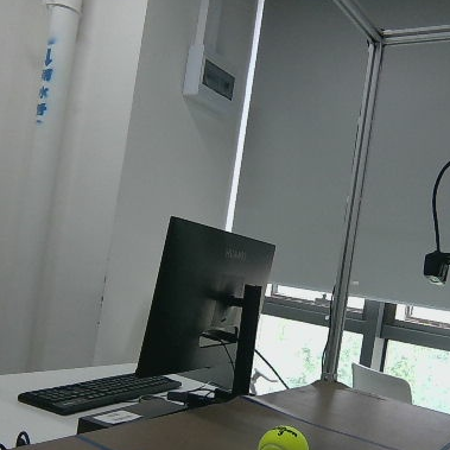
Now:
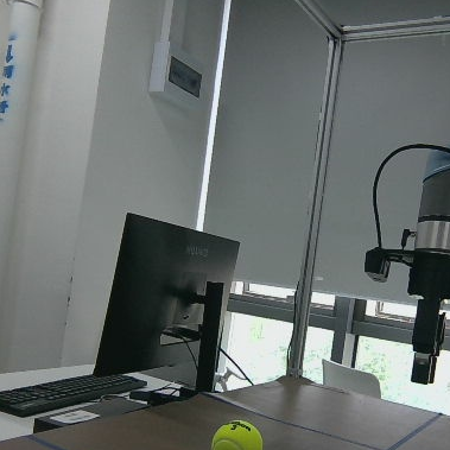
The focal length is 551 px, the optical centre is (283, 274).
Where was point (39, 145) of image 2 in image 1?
[76, 147]
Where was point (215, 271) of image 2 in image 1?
[252, 274]
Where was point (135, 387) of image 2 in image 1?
[171, 388]
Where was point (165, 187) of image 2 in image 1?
[197, 188]
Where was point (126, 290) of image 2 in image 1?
[168, 292]
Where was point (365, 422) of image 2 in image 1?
[403, 429]
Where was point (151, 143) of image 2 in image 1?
[184, 145]
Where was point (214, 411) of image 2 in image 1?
[253, 414]
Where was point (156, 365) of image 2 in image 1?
[194, 367]
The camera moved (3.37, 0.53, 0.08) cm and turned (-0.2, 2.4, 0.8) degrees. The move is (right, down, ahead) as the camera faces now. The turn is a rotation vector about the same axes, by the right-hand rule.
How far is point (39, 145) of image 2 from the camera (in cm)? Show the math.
Same point in image 1: (76, 147)
Lens distortion: small
Without the rotation = (76, 147) rotated by (0.2, -2.4, -0.8) degrees = (47, 146)
Shift in x = 47 − 39 = 8 px, too small to triangulate
Estimated depth ≈ 242.8 cm
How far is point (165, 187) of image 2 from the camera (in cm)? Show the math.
Same point in image 1: (197, 188)
Lens distortion: small
Without the rotation = (197, 188) rotated by (0.2, -2.4, -0.8) degrees = (172, 187)
Shift in x = 172 − 165 = 7 px, too small to triangulate
Estimated depth ≈ 279.3 cm
